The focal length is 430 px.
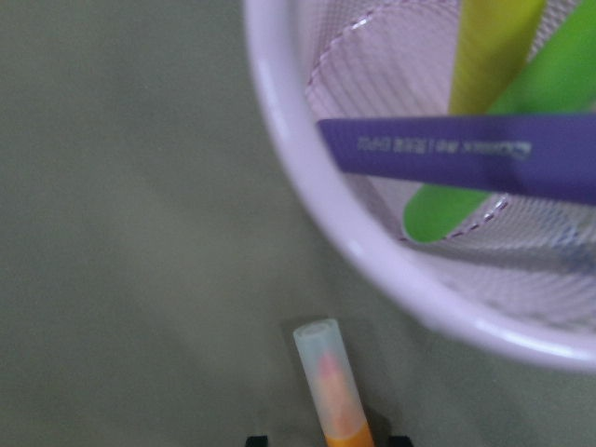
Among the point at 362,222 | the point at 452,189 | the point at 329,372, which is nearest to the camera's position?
the point at 362,222

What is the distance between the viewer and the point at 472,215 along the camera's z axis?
147 millimetres

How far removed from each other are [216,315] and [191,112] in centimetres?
7.1

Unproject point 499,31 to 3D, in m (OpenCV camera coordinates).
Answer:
(0.039, -0.037, 0.082)

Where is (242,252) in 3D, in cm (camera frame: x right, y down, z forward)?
(-1.9, 1.0, 15.1)

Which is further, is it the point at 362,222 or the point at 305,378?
the point at 305,378

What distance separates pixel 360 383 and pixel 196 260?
0.239 feet

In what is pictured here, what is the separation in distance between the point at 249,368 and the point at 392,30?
12.5 cm

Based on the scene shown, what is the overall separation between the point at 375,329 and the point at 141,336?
0.083m

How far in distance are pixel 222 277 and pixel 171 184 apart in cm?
3.7

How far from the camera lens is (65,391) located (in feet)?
0.511

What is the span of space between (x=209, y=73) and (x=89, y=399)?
4.86 inches

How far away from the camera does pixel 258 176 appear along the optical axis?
0.149m

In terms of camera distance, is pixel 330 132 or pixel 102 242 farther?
pixel 102 242

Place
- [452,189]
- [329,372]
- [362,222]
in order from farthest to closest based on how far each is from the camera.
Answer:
[329,372] > [452,189] > [362,222]

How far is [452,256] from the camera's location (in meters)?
0.128

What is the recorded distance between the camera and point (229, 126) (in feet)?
0.485

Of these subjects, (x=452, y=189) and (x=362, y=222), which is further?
(x=452, y=189)

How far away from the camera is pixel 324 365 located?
0.144m

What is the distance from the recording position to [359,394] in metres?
0.155

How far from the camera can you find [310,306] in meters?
0.153

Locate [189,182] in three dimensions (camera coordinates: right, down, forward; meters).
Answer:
(-0.038, -0.015, 0.150)

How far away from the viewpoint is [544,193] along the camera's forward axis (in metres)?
0.076
